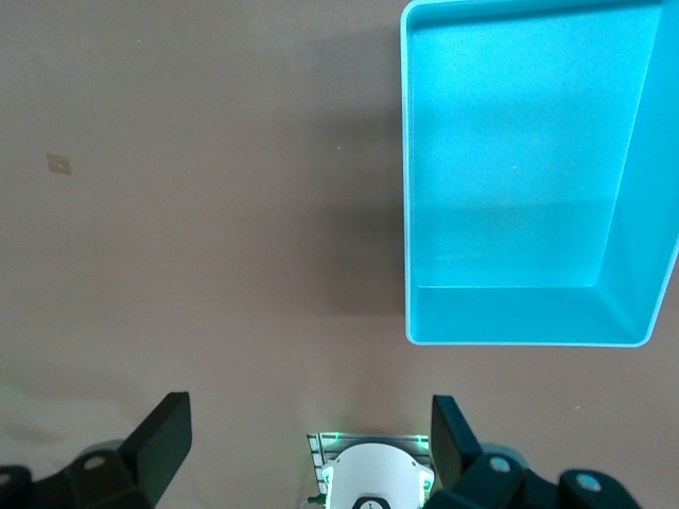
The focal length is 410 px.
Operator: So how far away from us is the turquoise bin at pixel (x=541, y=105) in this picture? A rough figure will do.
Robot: Somewhere near 41 cm.
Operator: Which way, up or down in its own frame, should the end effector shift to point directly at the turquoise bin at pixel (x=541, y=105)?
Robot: The gripper should go up.
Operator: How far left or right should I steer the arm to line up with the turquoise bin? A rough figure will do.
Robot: From here, 21 cm to the right.
